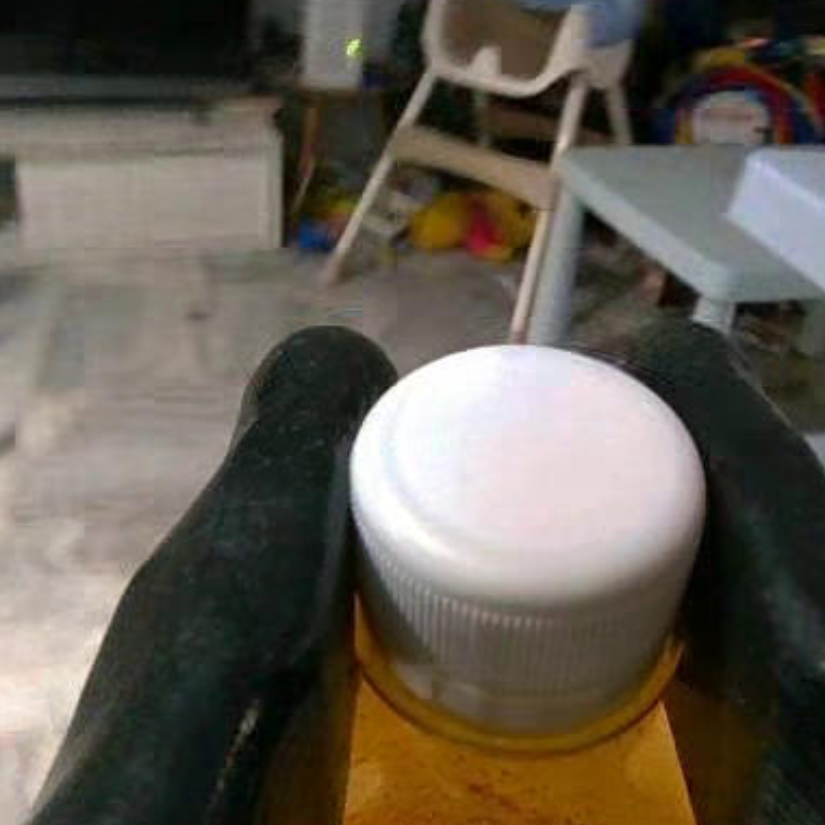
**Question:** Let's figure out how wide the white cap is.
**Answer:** 2.5 centimeters

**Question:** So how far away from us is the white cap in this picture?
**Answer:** 6.5 centimeters

